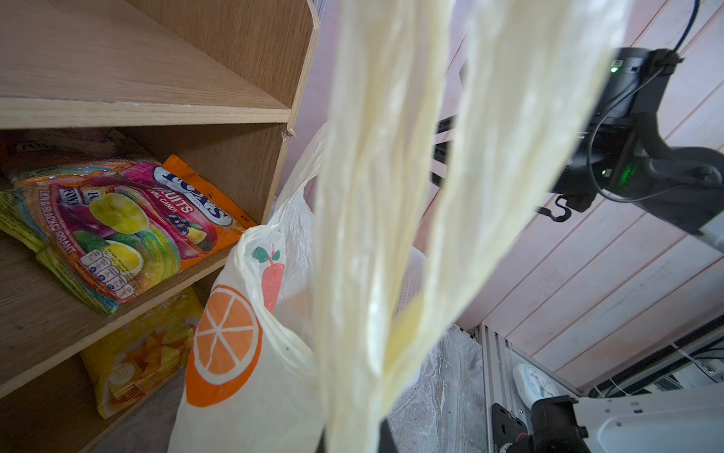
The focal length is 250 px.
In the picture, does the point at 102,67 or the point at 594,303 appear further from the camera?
the point at 594,303

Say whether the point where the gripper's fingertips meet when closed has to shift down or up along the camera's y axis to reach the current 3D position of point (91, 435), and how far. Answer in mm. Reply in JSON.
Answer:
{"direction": "down", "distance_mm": 131}

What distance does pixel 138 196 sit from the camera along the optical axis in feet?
0.774

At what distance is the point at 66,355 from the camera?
0.168 m

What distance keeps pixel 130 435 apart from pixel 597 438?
551mm

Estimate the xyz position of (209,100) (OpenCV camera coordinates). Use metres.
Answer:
(-0.097, -0.083, 0.169)

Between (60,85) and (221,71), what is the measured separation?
5.55 inches

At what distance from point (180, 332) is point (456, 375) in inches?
19.76

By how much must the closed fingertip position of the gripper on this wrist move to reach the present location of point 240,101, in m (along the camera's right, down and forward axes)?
(-0.086, -0.145, 0.099)

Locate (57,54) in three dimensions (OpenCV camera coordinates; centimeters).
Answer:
(-15.2, -8.6, 12.9)

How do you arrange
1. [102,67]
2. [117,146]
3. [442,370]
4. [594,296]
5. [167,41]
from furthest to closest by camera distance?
1. [594,296]
2. [442,370]
3. [117,146]
4. [167,41]
5. [102,67]

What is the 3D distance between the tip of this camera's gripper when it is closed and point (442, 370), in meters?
0.504

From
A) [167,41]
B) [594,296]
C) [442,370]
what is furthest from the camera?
[594,296]

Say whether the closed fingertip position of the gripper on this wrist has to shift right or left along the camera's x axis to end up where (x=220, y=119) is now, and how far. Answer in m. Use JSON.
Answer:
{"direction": "left", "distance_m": 0.091}

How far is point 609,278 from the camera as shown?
21.75 inches

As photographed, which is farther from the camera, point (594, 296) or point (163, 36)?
point (594, 296)

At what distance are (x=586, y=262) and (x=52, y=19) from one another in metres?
0.829

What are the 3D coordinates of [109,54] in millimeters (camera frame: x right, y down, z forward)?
(-150, -103, 155)

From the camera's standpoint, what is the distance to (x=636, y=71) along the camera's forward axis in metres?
0.225

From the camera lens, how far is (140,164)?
0.272 meters

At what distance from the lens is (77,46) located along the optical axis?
0.145 meters

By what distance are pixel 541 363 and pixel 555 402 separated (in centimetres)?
36.9

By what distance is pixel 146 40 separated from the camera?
206 mm

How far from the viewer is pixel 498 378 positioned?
567 millimetres

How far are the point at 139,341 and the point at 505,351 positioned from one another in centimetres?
74.9

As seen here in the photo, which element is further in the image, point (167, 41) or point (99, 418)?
point (99, 418)

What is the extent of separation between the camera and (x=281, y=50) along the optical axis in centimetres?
22.1
